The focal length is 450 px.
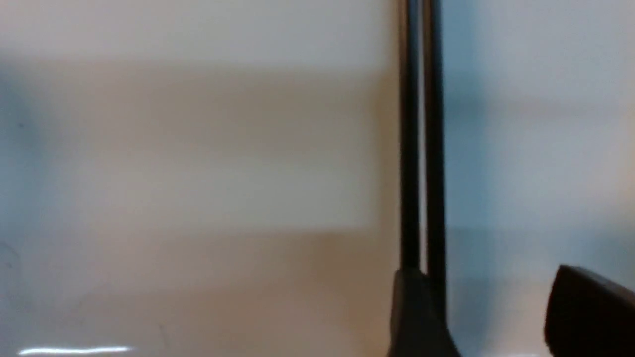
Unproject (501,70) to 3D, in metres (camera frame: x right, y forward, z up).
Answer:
(0.058, 0.149, 0.038)

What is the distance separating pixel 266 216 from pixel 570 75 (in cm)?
11.4

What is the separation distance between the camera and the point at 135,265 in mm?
160

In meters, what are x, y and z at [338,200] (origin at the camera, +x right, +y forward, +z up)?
(0.004, 0.160, -0.005)

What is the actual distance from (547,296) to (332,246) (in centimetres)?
9.4

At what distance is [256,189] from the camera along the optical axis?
15.4 centimetres

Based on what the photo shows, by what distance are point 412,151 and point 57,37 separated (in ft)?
0.373

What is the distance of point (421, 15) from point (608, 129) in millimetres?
82

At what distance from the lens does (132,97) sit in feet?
0.451

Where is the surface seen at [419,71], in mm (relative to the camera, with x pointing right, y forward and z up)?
(30, 146, 37)

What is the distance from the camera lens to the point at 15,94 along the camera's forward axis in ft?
0.437

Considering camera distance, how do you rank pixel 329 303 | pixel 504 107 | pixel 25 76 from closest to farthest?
pixel 25 76 → pixel 504 107 → pixel 329 303

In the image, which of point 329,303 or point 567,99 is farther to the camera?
point 329,303

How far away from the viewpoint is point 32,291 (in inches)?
6.21

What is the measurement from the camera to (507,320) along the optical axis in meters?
0.189

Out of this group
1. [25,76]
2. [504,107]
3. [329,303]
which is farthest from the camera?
[329,303]

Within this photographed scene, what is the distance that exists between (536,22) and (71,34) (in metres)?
0.141

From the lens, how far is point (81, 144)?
141 mm

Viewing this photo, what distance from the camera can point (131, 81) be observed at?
0.136m

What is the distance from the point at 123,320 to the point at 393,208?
106 millimetres

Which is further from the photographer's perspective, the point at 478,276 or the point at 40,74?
the point at 478,276

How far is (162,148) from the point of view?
0.475ft

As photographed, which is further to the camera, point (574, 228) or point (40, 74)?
point (574, 228)
